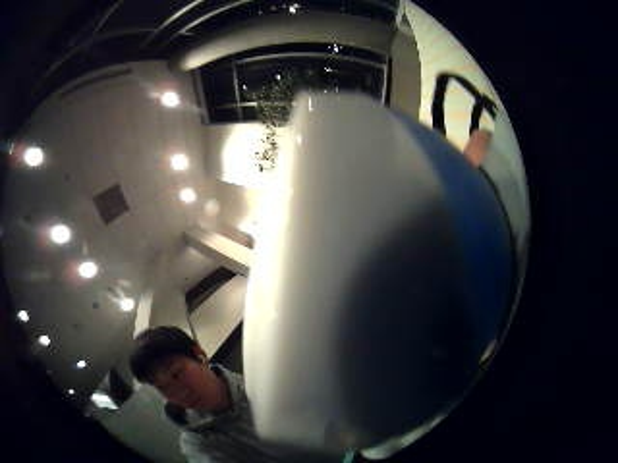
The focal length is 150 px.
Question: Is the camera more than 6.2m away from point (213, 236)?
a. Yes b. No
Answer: b

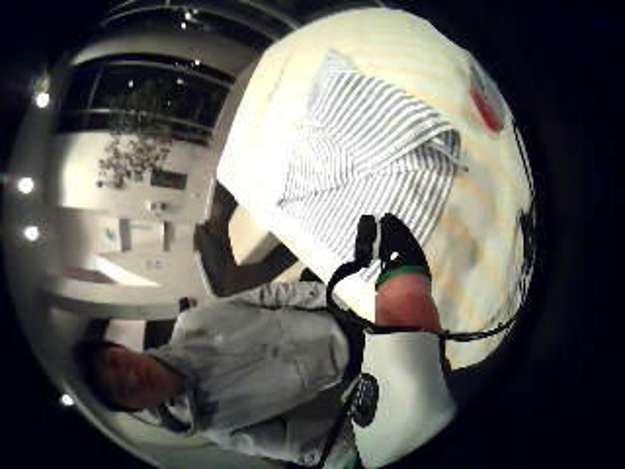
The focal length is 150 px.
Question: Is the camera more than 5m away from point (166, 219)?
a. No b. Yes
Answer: a

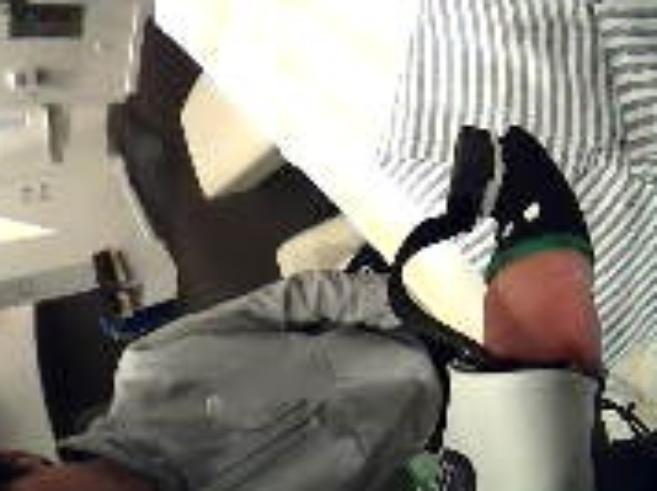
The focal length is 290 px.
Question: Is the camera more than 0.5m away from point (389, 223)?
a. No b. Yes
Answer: a

